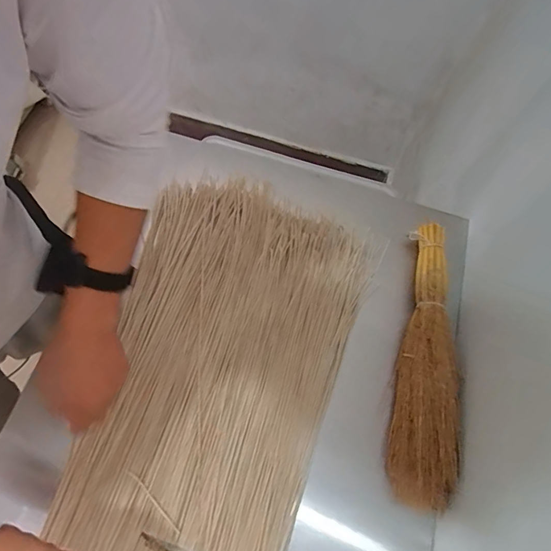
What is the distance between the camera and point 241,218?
675 millimetres

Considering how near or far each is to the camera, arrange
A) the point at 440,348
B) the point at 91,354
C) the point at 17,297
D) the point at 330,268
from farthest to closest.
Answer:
1. the point at 330,268
2. the point at 440,348
3. the point at 17,297
4. the point at 91,354

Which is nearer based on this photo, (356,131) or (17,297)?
(17,297)

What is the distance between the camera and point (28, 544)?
33.3 cm

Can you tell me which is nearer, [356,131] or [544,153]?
[544,153]

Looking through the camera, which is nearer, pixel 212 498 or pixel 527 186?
pixel 212 498

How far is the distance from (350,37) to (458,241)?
727mm

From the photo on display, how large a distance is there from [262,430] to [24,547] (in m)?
0.305

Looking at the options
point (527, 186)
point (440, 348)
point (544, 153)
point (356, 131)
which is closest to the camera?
point (440, 348)

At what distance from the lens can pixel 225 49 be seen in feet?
4.518

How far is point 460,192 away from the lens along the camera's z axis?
147.6 centimetres

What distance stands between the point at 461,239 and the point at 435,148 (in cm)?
74.2

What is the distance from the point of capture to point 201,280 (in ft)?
2.058

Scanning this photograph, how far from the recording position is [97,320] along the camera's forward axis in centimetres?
42.5

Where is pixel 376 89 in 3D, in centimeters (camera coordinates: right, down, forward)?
(30.5, -57.2, 128.2)

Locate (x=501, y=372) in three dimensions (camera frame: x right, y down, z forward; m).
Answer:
(0.553, 0.239, 1.057)

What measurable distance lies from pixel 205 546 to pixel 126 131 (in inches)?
19.48

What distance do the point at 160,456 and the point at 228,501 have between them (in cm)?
10.5

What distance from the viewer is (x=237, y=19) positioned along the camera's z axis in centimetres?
129.1

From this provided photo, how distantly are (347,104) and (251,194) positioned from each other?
2.901 feet

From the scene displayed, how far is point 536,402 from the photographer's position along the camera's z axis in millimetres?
1021

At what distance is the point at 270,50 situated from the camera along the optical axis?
1.347m

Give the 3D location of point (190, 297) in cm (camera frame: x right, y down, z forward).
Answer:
(-13.1, 3.3, 62.0)
